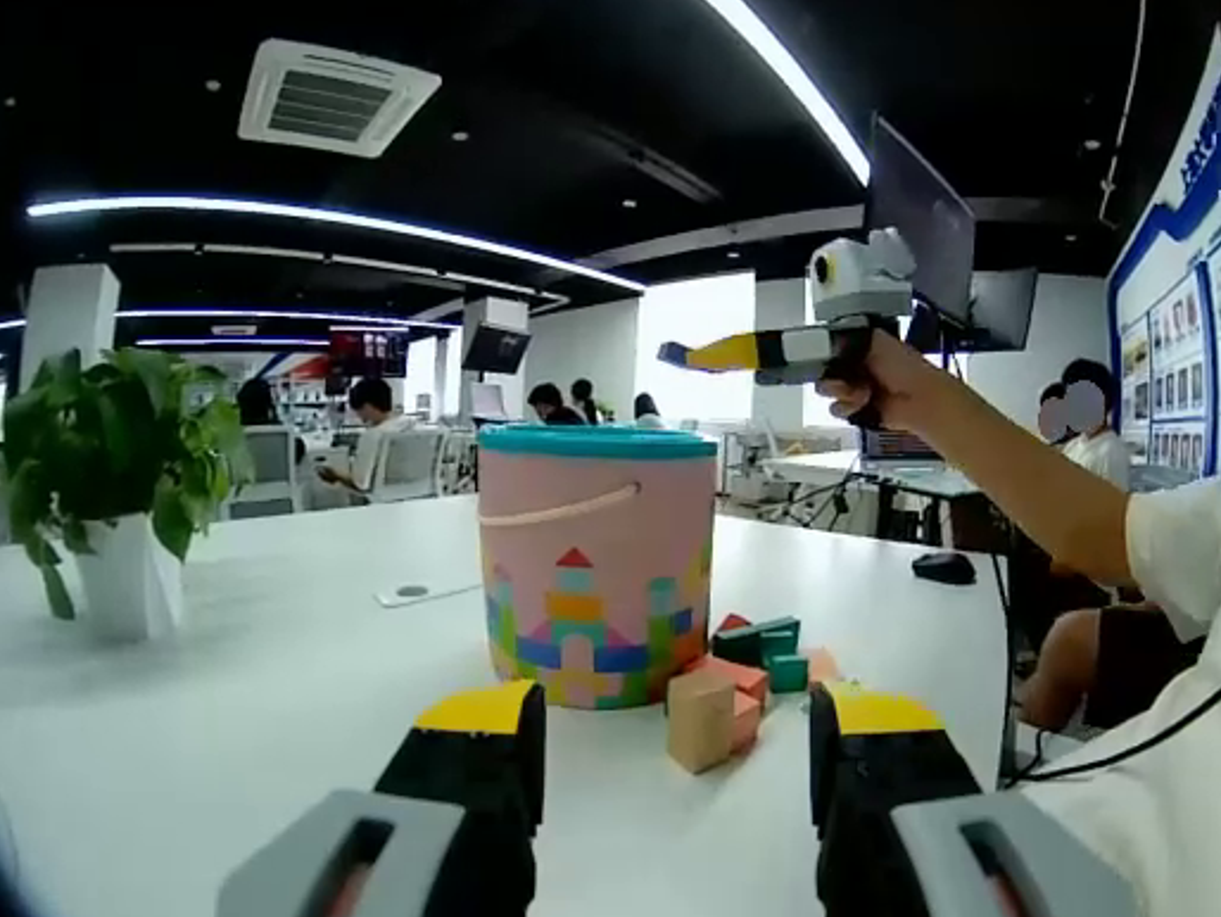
1. Tell me if the bucket is wider than 9.6 centimeters.
yep
2. i need the depth for the bucket
[cm]
32.5 centimeters
